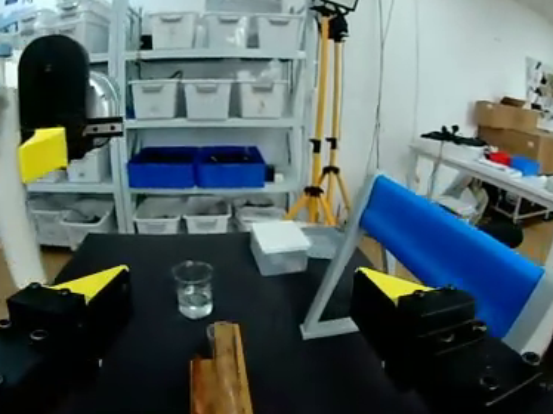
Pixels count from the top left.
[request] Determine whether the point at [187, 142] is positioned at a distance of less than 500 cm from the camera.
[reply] yes
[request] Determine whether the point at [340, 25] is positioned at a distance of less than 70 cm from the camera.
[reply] no
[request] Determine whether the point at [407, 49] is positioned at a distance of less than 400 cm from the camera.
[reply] yes
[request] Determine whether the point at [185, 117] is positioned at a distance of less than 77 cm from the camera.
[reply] no
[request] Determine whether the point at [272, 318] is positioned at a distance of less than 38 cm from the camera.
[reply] no
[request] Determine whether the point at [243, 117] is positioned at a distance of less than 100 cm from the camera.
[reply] no
